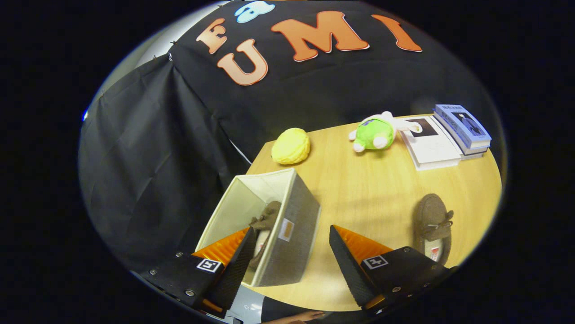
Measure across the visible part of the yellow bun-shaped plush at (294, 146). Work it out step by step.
Actual size ~ 13.7 cm
Endpoints: (273, 146), (310, 146)
Size in pixels = 310 - 273 = 37 px
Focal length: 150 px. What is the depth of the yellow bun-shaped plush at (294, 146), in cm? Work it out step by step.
Distance = focal length * actual size / size in pixels = 150 * 13.7 / 37 = 55.5 cm
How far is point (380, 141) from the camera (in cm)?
33.3
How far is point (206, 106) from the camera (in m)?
0.82
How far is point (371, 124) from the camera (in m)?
0.36
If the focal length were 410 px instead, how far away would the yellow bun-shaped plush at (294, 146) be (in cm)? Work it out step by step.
Distance = focal length * actual size / size in pixels = 410 * 13.7 / 37 = 151.8 cm
